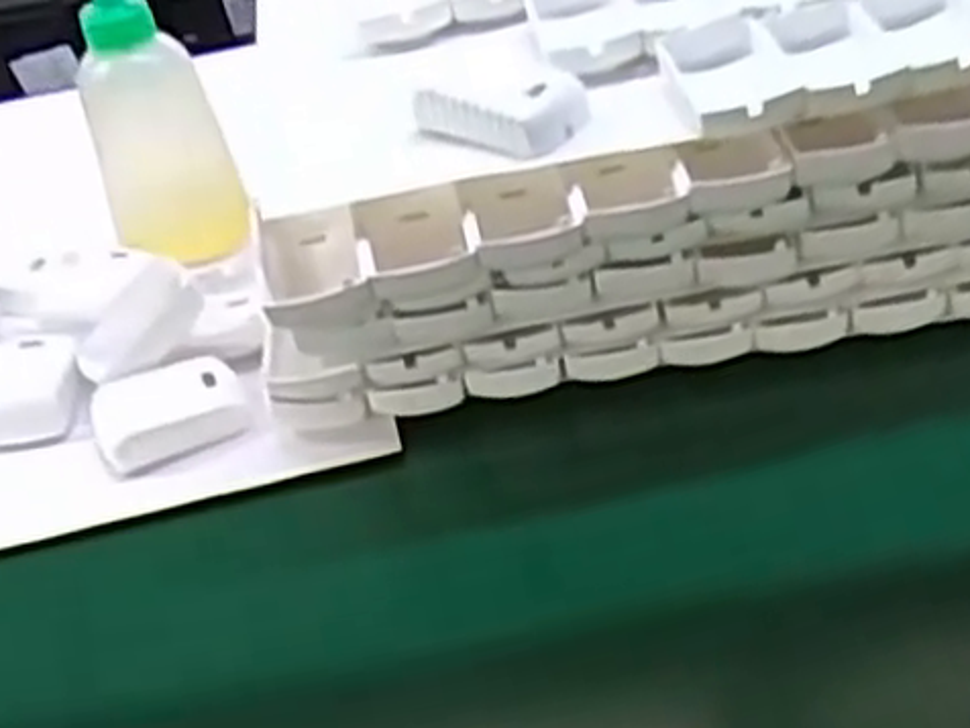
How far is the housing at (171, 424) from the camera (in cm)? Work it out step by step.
Opposite edges: (94, 441), (244, 386)
Real span ~ 6.6 cm
Apparent span = sqrt((244 - 94)**2 + (441 - 386)**2) = 160 px
Focal length ~ 1370 px
Depth = focal length * real span / apparent span = 1370 * 6.6 / 160 = 56.5 cm
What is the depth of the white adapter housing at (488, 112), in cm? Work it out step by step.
Opposite edges: (415, 123), (586, 104)
Real span ~ 6.4 cm
Apparent span = sqrt((586 - 415)**2 + (123 - 104)**2) = 172 px
Depth = focal length * real span / apparent span = 1370 * 6.4 / 172 = 51.0 cm
